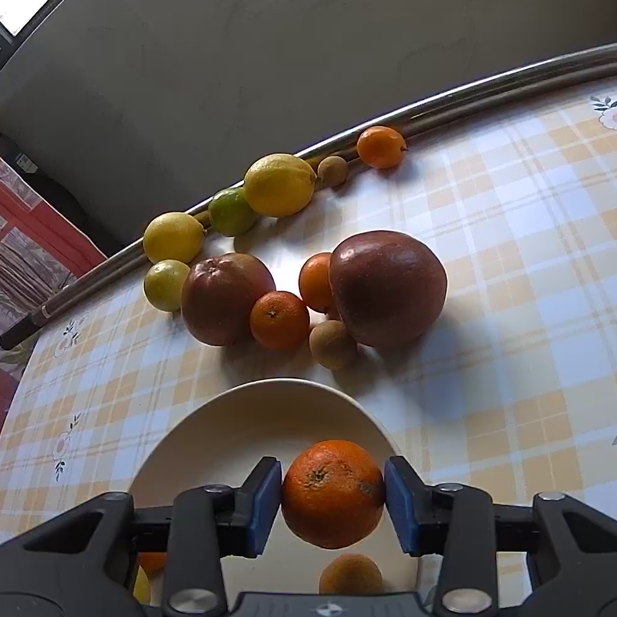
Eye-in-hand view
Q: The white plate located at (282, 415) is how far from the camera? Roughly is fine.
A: I'd estimate 10 inches.
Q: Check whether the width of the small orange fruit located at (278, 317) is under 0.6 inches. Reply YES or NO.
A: NO
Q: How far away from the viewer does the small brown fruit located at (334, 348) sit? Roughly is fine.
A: The camera is 10 inches from the small brown fruit located at (334, 348).
